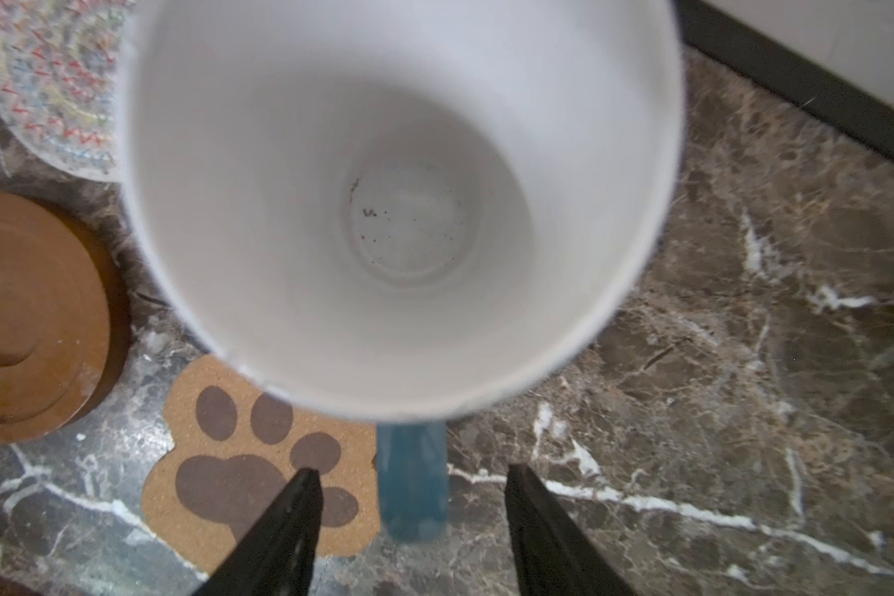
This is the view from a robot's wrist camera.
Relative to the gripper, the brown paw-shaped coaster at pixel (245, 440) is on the left.
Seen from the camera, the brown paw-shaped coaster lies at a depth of 6.4 inches.
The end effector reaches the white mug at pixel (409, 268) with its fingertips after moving 0.0 inches left, 1.2 inches up and 3.0 inches forward.
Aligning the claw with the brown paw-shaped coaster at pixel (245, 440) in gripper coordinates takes 3.1 inches left and 1.7 inches down.
